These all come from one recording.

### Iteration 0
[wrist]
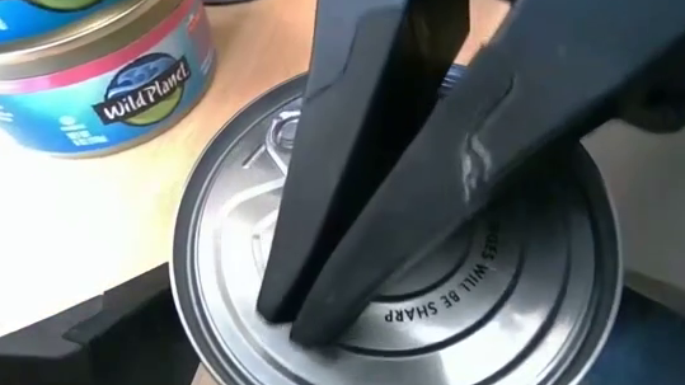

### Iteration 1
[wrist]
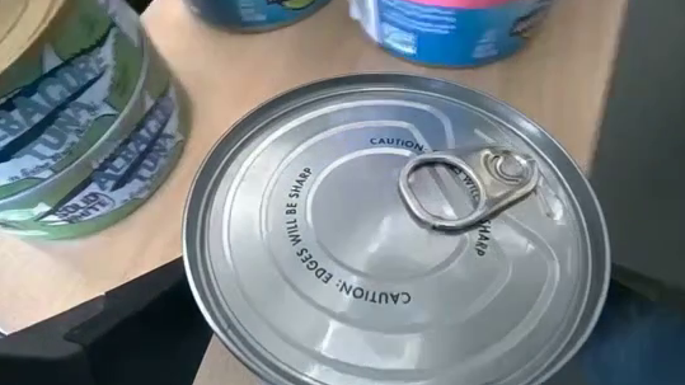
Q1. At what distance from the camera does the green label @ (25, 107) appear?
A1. The depth of the green label @ (25, 107) is 9.8 centimeters.

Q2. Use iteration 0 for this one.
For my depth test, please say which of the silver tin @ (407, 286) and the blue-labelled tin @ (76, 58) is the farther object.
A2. Checking the silver tin @ (407, 286) against the blue-labelled tin @ (76, 58), the farther from the camera turns out to be the blue-labelled tin.

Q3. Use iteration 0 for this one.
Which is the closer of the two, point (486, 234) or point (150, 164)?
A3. Of point (486, 234) and point (150, 164), the shallower in depth is point (486, 234).

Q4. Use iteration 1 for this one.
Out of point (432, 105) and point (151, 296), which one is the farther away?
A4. Of the two, point (432, 105) and point (151, 296), the farther is point (432, 105).

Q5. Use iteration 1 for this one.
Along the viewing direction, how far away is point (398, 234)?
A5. Looking through the camera, point (398, 234) is about 8.0 centimeters away.

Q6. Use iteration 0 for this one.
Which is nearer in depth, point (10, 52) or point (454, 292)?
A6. When point (10, 52) and point (454, 292) are compared by distance to the camera, the closer is point (454, 292).

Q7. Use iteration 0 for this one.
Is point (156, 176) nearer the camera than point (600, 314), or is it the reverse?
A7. Comparing how far point (156, 176) and point (600, 314) are from the camera, the nearer is point (600, 314).

